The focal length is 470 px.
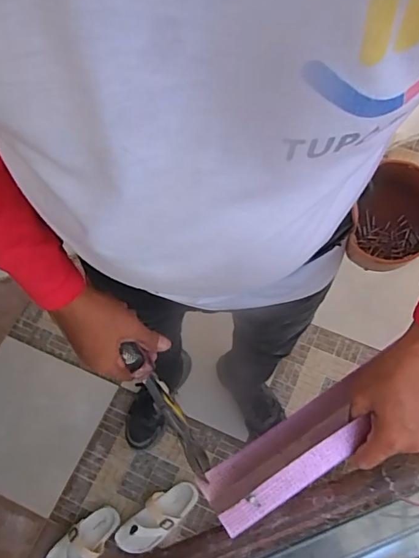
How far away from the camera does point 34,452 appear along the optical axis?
50.70 inches

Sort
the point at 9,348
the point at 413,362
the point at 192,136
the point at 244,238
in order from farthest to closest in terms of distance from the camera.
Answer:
the point at 9,348
the point at 413,362
the point at 244,238
the point at 192,136

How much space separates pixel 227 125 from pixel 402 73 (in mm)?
78

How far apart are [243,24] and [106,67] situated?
0.198 feet

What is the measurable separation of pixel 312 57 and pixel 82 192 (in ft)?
0.521

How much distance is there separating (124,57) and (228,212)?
108mm

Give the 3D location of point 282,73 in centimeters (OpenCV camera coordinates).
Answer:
(3.0, -8.2, 20.2)

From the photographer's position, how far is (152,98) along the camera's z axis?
22.2cm

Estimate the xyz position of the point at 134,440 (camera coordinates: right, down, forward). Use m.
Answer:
(-0.207, 0.454, 1.245)

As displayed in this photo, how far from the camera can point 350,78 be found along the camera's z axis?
202 millimetres

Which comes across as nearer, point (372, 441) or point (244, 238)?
point (244, 238)

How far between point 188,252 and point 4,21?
0.549 feet

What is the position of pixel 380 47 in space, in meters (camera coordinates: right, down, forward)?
(0.065, -0.086, 0.189)

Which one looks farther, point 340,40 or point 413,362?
point 413,362

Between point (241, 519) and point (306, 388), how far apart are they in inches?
38.39

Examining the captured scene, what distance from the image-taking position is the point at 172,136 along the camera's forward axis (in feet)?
0.785

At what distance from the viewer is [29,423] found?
4.375 ft

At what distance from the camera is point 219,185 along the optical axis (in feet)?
0.875

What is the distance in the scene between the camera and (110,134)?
0.238 m

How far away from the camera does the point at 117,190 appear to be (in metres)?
0.276

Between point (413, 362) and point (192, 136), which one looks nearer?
point (192, 136)

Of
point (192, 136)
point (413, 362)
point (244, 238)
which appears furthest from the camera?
point (413, 362)

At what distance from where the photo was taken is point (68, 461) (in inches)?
49.82
